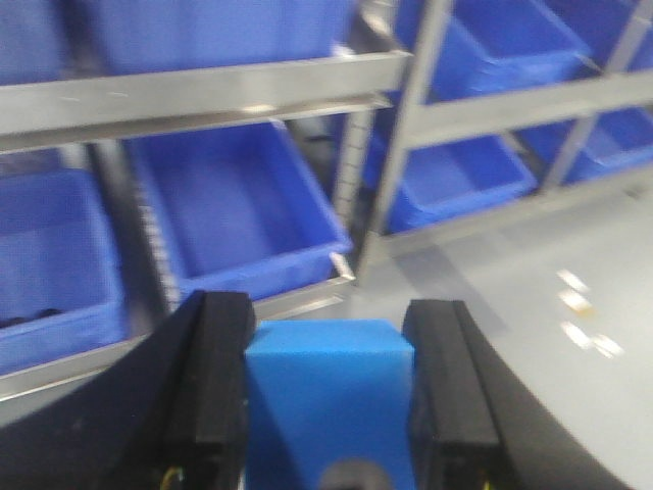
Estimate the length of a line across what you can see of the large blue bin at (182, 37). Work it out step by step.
True size ~ 34.3 cm
Endpoints: (94, 37), (344, 37)
Size in pixels = 344 - 94 = 250 px
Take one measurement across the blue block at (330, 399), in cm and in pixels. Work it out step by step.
True size ~ 3.1 cm
Endpoints: (330, 321), (330, 464)
Size in pixels = 464 - 321 = 143 px
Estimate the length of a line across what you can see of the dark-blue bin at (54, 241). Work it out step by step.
True size ~ 36.0 cm
Endpoints: (49, 173), (63, 355)
Size in pixels = sqrt((63 - 49)**2 + (355 - 173)**2) = 183 px
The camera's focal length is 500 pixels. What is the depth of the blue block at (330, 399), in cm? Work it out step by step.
Depth = focal length * true size / size in pixels = 500 * 3.1 / 143 = 10.8 cm
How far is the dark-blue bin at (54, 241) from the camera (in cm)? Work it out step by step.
Depth = focal length * true size / size in pixels = 500 * 36.0 / 183 = 98.4 cm
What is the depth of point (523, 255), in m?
1.53
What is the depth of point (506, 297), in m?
1.43
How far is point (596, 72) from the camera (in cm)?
130.7
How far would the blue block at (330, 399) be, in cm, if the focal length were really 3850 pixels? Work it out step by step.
Depth = focal length * true size / size in pixels = 3850 * 3.1 / 143 = 83.5 cm
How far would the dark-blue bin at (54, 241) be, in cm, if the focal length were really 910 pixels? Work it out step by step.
Depth = focal length * true size / size in pixels = 910 * 36.0 / 183 = 179.0 cm
